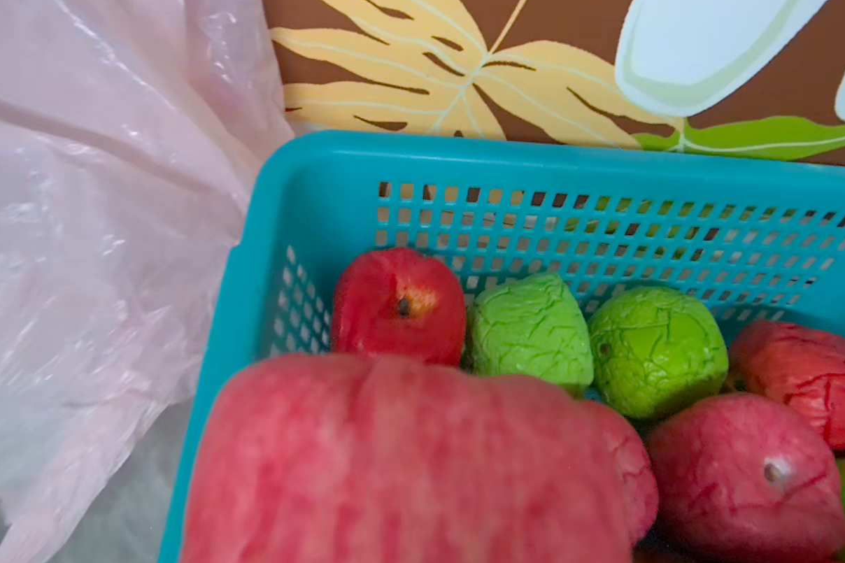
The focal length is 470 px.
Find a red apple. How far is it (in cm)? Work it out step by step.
Location: (397, 291)
Edges: (334, 295), (465, 311)
Size in the image = sqrt((465 - 334)**2 + (311 - 295)**2) = 132 px
Real size ~ 6.0 cm
Distance = focal length * real size / size in the image = 470 * 6.0 / 132 = 21.4 cm
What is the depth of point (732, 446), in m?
0.191
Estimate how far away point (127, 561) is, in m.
0.212
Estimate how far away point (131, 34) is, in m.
0.184
